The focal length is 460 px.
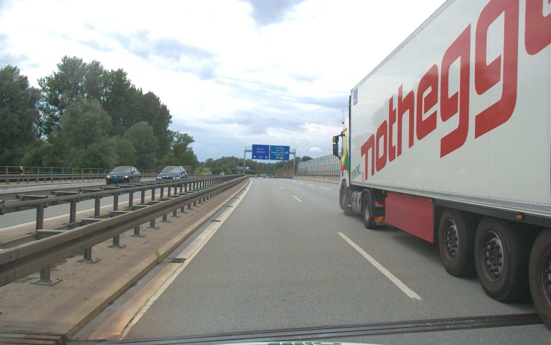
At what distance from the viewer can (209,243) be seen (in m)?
10.1

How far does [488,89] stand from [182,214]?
10.9m

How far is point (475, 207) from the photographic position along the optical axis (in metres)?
6.09

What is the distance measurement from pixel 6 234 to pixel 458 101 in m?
7.77

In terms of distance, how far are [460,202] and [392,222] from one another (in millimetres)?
4250

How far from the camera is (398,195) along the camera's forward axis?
991cm

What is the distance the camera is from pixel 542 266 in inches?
189

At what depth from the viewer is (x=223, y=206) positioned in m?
19.6

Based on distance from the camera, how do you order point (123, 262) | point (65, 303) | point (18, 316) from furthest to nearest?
point (123, 262), point (65, 303), point (18, 316)

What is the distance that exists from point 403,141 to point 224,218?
7700 millimetres

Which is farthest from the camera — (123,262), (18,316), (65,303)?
(123,262)

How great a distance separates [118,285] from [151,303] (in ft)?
2.49

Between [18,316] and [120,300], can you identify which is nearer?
[18,316]

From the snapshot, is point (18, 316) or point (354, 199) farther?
point (354, 199)

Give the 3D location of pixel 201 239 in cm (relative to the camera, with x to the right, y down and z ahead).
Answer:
(-181, 154, 1068)

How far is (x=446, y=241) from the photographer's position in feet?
23.4

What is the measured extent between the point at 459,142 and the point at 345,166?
32.5 feet

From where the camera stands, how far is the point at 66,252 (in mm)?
5311

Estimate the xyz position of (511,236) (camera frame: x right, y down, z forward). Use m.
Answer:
(2.76, 0.76, 5.52)

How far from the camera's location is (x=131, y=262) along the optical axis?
734 cm

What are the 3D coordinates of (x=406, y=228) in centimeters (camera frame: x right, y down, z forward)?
(254, 113, 932)

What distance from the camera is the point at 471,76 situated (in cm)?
617

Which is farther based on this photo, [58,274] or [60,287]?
[58,274]
